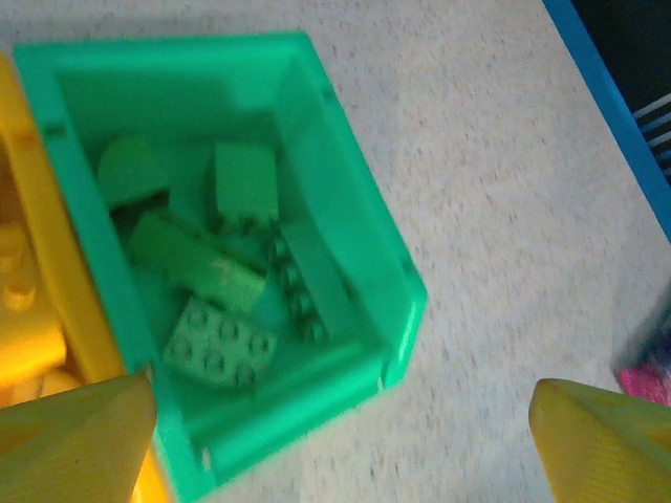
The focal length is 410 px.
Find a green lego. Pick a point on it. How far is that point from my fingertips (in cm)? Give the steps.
Where the fingertips would meet: at (340, 400), depth ≈ 9.3 cm
Green lego: at (159, 243), depth ≈ 18.4 cm
Forward = object depth - fingertip depth = 18.4 - 9.3 = 9.1 cm
Right of the fingertips ≈ -8.1 cm
Down from the fingertips ≈ -3.8 cm
Total distance = √(forward² + right² + down²) = √(9.1² + (-8.1)² + (-3.8)²) = 12.8 cm
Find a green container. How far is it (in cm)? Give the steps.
Pixel: (185, 94)
Edge pixels: (164, 39), (314, 426)
Size in the image = √((314 - 164)² + (426 - 39)²) = 415 px
True size ≈ 18.0 cm
Distance from the camera = focal length × true size / size in the image = 410 × 18.0 / 415 = 17.8 cm
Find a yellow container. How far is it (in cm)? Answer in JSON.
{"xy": [66, 278], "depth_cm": 12.9}
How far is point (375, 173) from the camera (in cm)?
28.8
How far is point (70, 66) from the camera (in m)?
0.147
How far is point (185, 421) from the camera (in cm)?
13.5
